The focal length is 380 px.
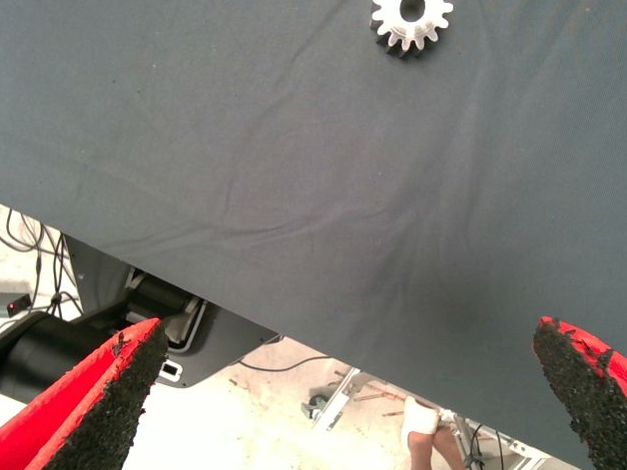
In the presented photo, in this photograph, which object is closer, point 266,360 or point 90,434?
point 90,434

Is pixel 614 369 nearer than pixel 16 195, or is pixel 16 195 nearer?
pixel 614 369

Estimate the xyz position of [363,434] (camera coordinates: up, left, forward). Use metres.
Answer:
(-0.682, -0.172, 1.306)

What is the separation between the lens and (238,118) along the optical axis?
0.973 ft

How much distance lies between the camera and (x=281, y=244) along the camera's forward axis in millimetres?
321

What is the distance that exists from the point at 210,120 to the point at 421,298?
227mm

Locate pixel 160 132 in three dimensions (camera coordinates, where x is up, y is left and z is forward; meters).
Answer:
(0.081, 0.120, 0.301)

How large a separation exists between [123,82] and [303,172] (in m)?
0.15

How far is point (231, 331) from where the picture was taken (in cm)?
95.0

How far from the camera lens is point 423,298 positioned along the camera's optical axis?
0.33 meters

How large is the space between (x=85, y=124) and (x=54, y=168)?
46mm

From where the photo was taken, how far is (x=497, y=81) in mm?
278

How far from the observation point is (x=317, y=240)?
318mm

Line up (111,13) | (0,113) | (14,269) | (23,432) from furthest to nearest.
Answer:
(14,269) → (0,113) → (111,13) → (23,432)

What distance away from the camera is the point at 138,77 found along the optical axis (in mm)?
291

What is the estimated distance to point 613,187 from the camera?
0.959 feet

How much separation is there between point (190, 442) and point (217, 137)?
1.35 m

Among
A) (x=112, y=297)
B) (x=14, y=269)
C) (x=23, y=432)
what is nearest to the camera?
(x=23, y=432)

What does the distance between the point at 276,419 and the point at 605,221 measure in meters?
1.25

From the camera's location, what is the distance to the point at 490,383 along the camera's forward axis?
1.127ft

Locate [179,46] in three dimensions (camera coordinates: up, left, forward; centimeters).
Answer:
(14.1, 10.0, 28.4)

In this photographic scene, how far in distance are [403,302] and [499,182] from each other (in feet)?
0.41

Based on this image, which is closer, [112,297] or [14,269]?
[112,297]
